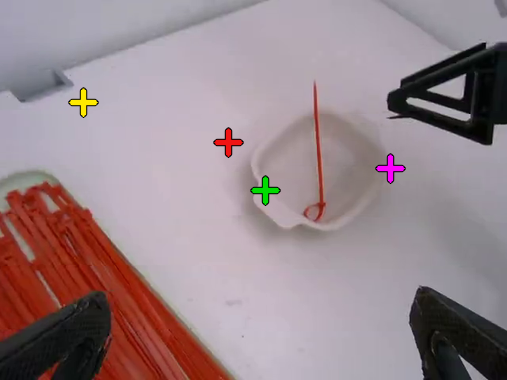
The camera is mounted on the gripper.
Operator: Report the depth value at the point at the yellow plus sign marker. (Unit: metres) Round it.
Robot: That's 0.40 metres.
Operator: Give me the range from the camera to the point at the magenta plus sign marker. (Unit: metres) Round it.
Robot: Around 0.48 metres.
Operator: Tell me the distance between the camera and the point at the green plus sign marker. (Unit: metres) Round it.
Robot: 0.35 metres from the camera.
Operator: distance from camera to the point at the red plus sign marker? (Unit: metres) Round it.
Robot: I'd estimate 0.42 metres.
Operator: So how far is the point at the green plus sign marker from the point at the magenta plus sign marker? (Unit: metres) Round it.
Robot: That's roughly 0.24 metres.
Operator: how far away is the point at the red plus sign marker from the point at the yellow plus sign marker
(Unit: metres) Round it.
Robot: Estimated: 0.19 metres.
